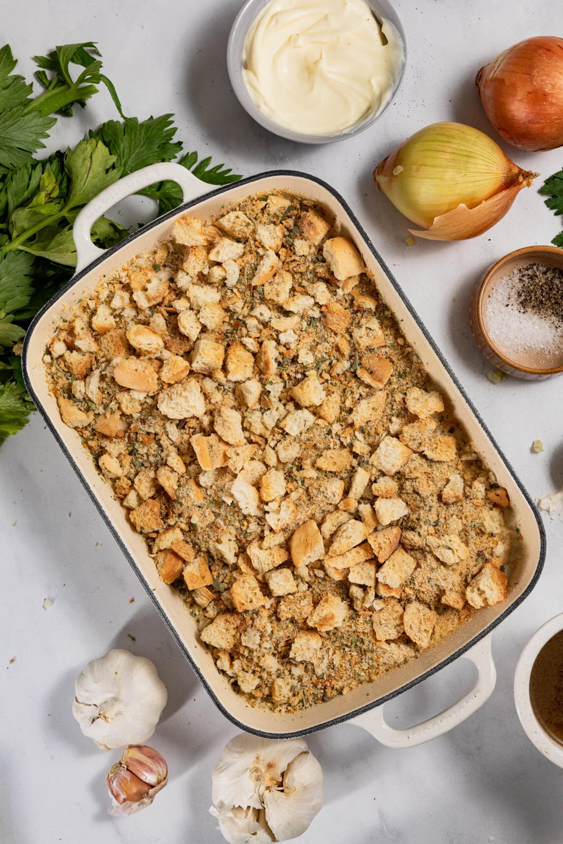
Q1. Looking at the casserole dish @ (137, 548), how wide is it, in centimeters? Return JSON.
A1. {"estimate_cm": 22.8}

Q2. Between the dish handle @ (445, 717) and the casserole dish @ (137, 548), who has larger size in reality? Return JSON.
A2. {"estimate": "casserole dish"}

Q3. For the bread stuffing, is its width over 40 centimetres? Return JSON.
A3. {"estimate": false}

